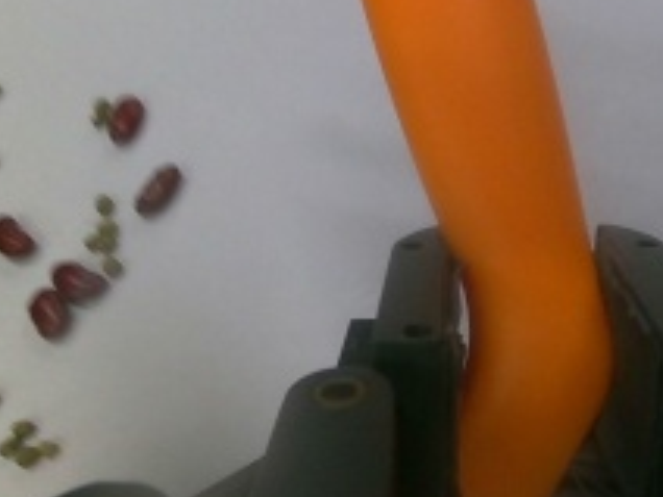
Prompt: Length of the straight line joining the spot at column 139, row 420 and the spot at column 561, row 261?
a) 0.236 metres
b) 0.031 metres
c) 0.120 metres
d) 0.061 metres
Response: c)

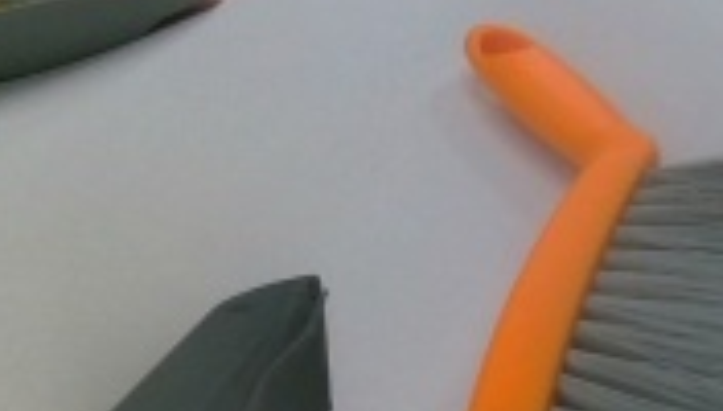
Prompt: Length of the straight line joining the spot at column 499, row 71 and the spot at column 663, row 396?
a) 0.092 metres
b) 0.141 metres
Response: b)

